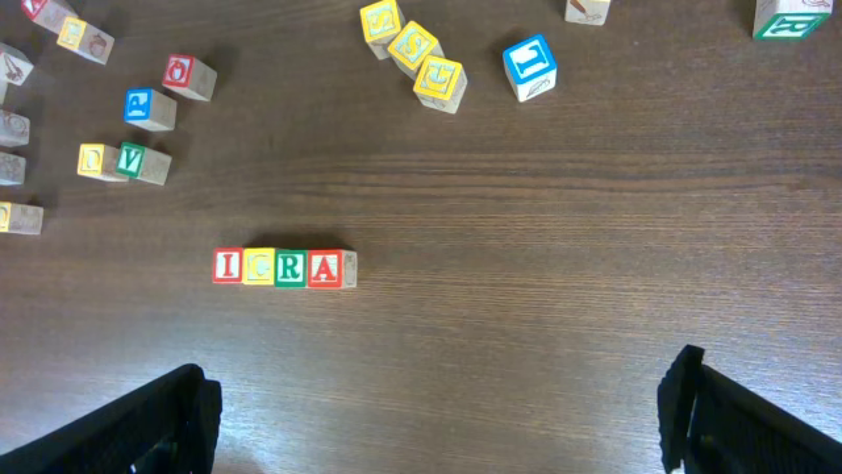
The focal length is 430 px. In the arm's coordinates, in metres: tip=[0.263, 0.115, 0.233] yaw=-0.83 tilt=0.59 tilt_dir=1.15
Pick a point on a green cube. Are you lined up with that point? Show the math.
Green cube: at (291, 269)
Going straight down, the gripper lands at: (499, 315)
Gap right in the image: about -0.164 m
Gap up in the image: about 0.034 m
Image right, in the arm's axes = (cos(yaw), sin(yaw)) = (cos(-0.83), sin(-0.83)) = (0.675, -0.738)
Image up, in the arm's axes = (-sin(yaw), cos(yaw)) = (0.738, 0.675)
Move = gap right * image right + gap up * image up = -0.164 * (0.675, -0.738) + 0.034 * (0.738, 0.675) = (-0.086, 0.144) m
Target = tip + move = (0.263, 0.115) + (-0.086, 0.144) = (0.177, 0.259) m
Length of the move = sqrt((-0.086)^2 + 0.144^2) = 0.168 m
Lined up (within 0.02 m)? 0.168 >= 0.02, so no
